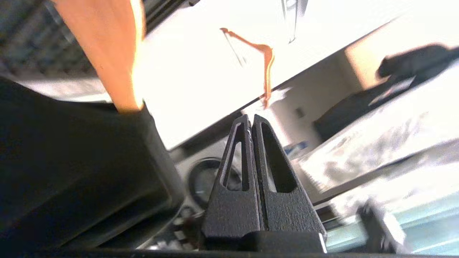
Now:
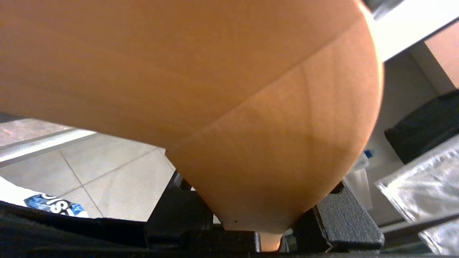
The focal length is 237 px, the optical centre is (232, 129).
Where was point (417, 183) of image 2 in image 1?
[326, 160]
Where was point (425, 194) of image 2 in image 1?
[332, 168]
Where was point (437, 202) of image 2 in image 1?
[340, 174]
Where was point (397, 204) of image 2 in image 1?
[312, 177]
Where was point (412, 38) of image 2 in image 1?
[333, 46]
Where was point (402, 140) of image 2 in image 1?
[322, 129]
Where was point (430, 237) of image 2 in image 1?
[334, 203]
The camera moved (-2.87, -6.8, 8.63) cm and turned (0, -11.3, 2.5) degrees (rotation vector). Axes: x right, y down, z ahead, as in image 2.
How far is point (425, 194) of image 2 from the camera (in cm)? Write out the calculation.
Same point in image 1: (332, 168)
Lens distortion: small
Without the rotation = (332, 168) rotated by (0, 11.3, -2.5) degrees = (395, 166)
Disparity in x = 395 − 425 = -30 px
Pixels from centre = 395 − 232 = 163 px
Depth = (focal length × move right − pixels from centre × move ahead) / disparity = (237 × (-2.87) − 163 × 8.63) / (-30) = (-680.19 − 1406.69) / (-30) = -2086.88 / (-30) = 69.6 cm
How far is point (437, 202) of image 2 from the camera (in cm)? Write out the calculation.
Same point in image 1: (340, 174)
Lens distortion: small
Without the rotation = (340, 174) rotated by (0, 11.3, -2.5) degrees = (405, 173)
Disparity in x = 405 − 437 = -32 px
Pixels from centre = 405 − 232 = 173 px
Depth = (focal length × move right − pixels from centre × move ahead) / disparity = (237 × (-2.87) − 173 × 8.63) / (-32) = (-680.19 − 1492.99) / (-32) = -2173.18 / (-32) = 67.9 cm
